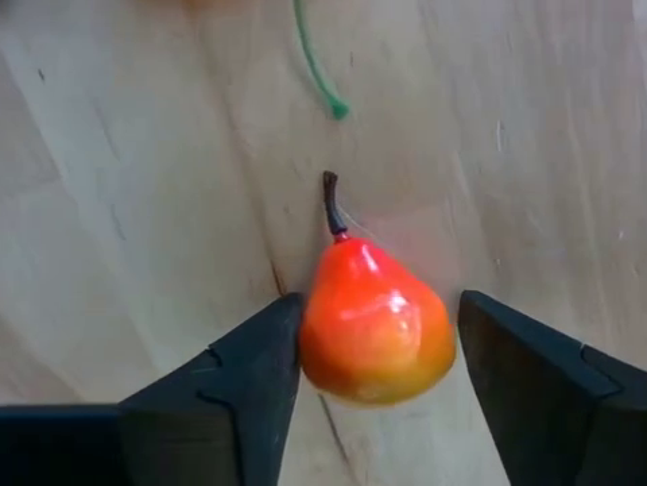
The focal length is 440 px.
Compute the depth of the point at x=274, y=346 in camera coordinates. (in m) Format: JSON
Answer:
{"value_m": 0.078}
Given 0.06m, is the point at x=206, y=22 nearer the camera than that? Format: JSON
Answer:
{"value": false}
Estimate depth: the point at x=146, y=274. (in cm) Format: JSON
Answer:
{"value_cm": 11.0}
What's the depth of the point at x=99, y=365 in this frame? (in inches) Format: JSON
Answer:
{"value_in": 4.6}
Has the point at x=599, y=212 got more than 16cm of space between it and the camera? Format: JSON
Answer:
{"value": false}
